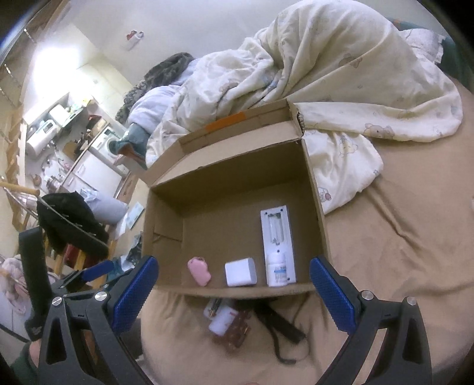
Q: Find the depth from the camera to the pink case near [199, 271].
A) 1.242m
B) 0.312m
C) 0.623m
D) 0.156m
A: B)
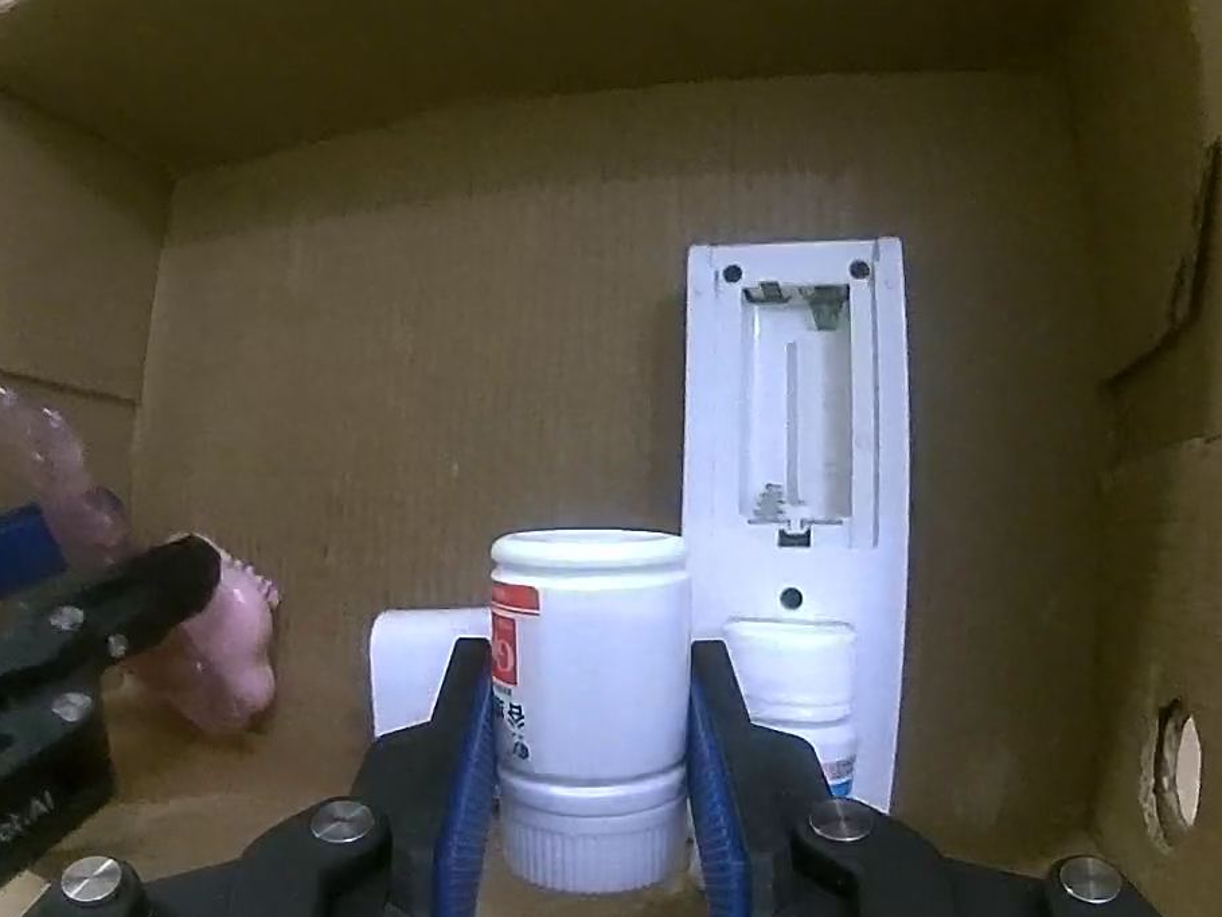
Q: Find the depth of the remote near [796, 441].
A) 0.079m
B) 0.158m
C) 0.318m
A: B)
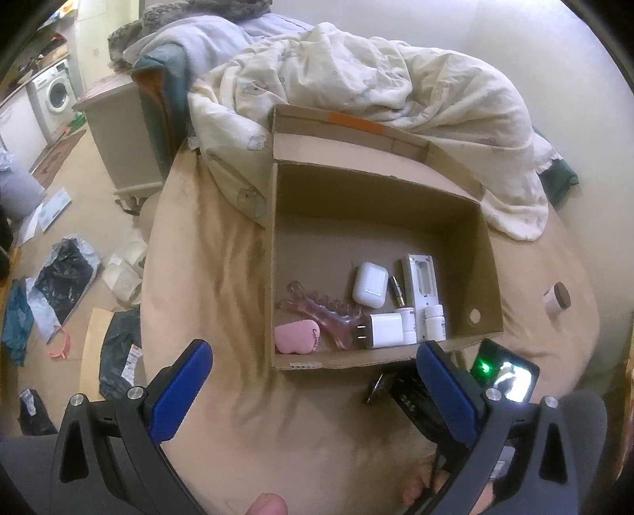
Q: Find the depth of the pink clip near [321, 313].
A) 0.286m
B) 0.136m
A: A)
